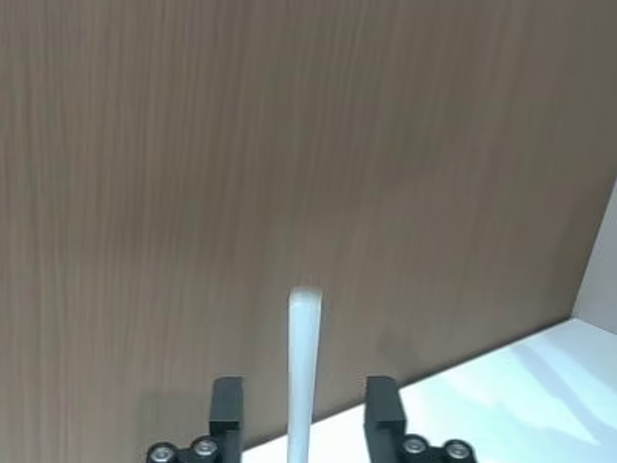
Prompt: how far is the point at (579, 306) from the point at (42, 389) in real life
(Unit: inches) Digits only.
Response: 26.9

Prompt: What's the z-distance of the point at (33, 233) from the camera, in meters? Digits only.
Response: 0.280

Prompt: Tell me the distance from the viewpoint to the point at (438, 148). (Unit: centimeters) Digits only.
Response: 47.4

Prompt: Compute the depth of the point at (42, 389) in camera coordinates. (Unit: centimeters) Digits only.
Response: 30.9

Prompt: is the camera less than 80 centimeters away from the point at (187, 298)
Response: yes

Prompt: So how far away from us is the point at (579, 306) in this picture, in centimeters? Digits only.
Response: 78.7

